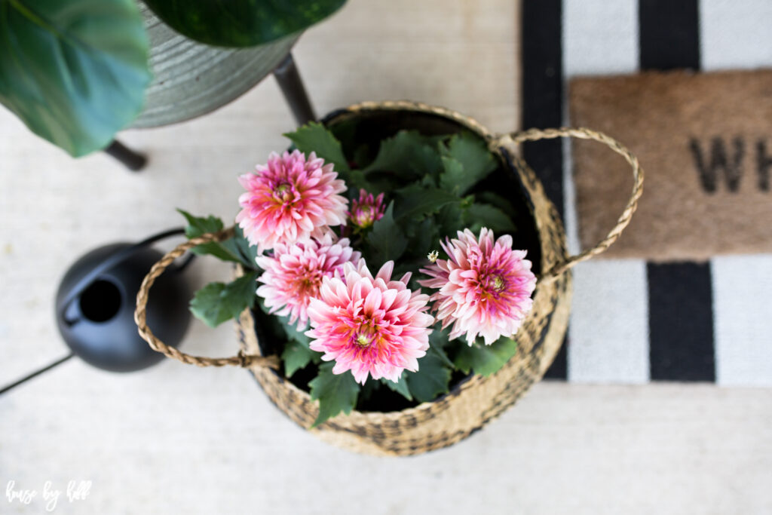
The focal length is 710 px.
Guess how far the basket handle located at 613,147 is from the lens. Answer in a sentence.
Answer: It's roughly 30in from the lens.
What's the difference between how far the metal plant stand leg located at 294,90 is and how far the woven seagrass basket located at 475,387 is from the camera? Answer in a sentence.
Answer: It's 10in farther away.
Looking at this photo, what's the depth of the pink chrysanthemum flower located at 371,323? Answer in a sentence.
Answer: It's roughly 25in from the lens.
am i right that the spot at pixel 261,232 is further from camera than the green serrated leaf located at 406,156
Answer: no
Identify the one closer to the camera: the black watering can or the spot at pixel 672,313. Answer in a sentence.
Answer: The nearer one is the black watering can.
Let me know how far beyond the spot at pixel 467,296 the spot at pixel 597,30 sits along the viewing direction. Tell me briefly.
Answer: Close to 24in.
